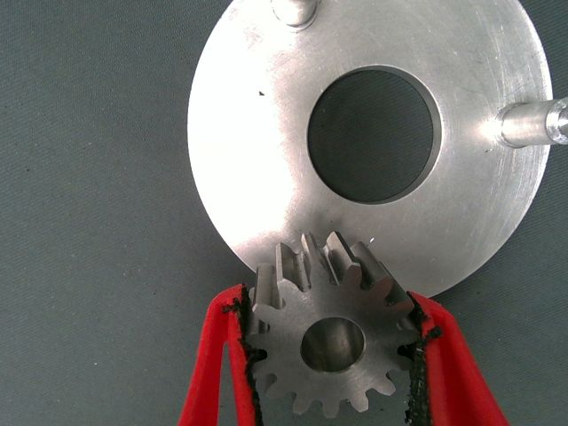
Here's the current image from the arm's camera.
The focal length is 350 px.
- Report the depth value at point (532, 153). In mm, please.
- 127 mm.
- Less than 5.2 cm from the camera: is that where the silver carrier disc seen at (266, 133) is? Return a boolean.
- False
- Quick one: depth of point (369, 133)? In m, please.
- 0.131 m.
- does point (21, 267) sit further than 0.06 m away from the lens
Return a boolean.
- True
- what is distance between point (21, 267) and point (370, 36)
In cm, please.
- 15.7 cm.
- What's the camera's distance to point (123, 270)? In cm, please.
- 13.6 cm.
